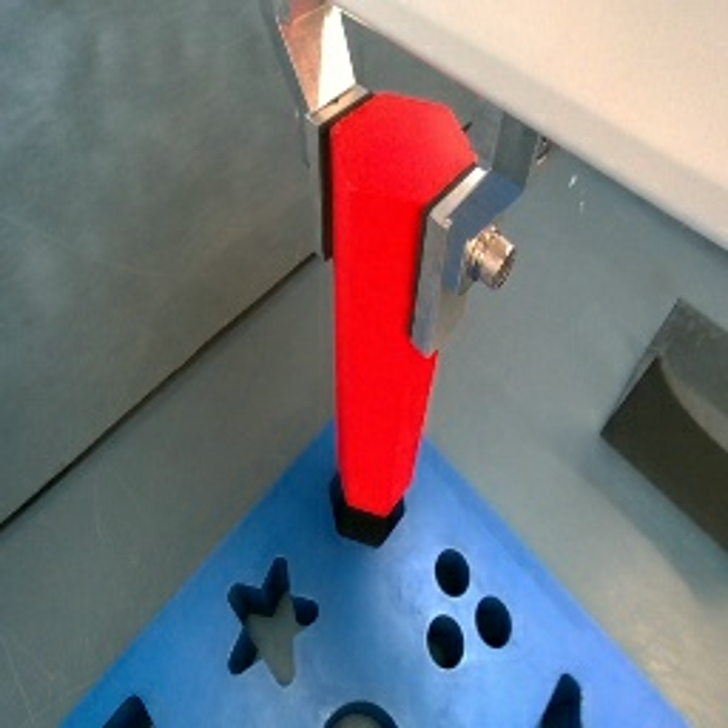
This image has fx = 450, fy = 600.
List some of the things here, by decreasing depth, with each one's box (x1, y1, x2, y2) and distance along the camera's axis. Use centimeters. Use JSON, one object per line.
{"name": "dark gray block", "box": [603, 301, 728, 549], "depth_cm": 28.6}
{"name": "blue shape sorting board", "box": [65, 427, 685, 728], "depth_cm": 22.6}

